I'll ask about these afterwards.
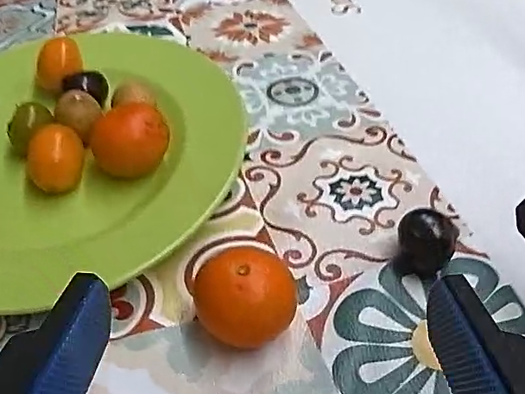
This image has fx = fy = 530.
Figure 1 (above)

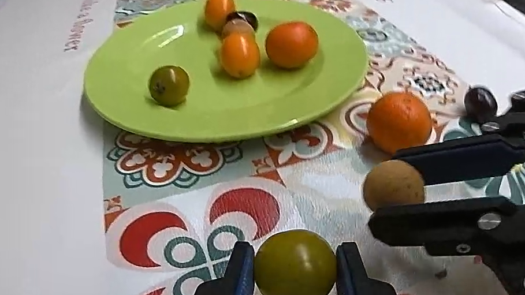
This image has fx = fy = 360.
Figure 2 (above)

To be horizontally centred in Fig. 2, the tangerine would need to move left.
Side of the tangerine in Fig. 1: left.
